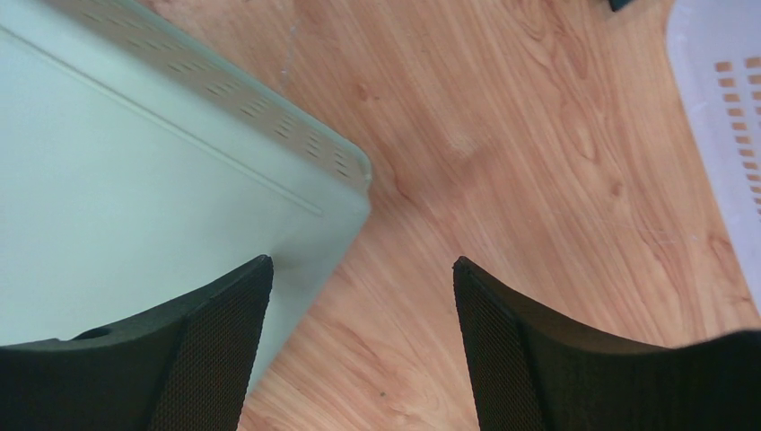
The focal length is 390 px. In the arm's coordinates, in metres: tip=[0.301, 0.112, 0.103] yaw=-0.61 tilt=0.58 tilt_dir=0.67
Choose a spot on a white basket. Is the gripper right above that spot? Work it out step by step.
White basket: at (727, 108)
Spot straight below the gripper: (340, 200)
Gap right in the picture ~ 0.234 m
Gap up in the picture ~ 0.055 m
Picture right, in the arm's axes = (cos(yaw), sin(yaw)) = (cos(-0.61), sin(-0.61)) = (0.820, -0.573)
Picture up, in the arm's axes = (-sin(yaw), cos(yaw)) = (0.573, 0.820)
Move = gap right * picture right + gap up * picture up = 0.234 * (0.820, -0.573) + 0.055 * (0.573, 0.820) = (0.223, -0.089) m
Target = tip + move = (0.301, 0.112) + (0.223, -0.089) = (0.524, 0.023) m
Length of the move = sqrt(0.223**2 + (-0.089)**2) = 0.240 m
Lined up (within 0.02 m)? 0.240 >= 0.02, so no
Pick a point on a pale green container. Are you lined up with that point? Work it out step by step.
Pale green container: at (135, 180)
Spot straight below the gripper: (340, 200)
Gap right in the picture ~ -0.078 m
Gap up in the picture ~ 0.035 m
Picture right, in the arm's axes = (cos(yaw), sin(yaw)) = (cos(-0.61), sin(-0.61)) = (0.820, -0.573)
Picture up, in the arm's axes = (-sin(yaw), cos(yaw)) = (0.573, 0.820)
Move = gap right * picture right + gap up * picture up = -0.078 * (0.820, -0.573) + 0.035 * (0.573, 0.820) = (-0.044, 0.073) m
Target = tip + move = (0.301, 0.112) + (-0.044, 0.073) = (0.257, 0.185) m
Length of the move = sqrt((-0.044)**2 + 0.073**2) = 0.085 m
Lined up (within 0.02 m)? 0.085 >= 0.02, so no
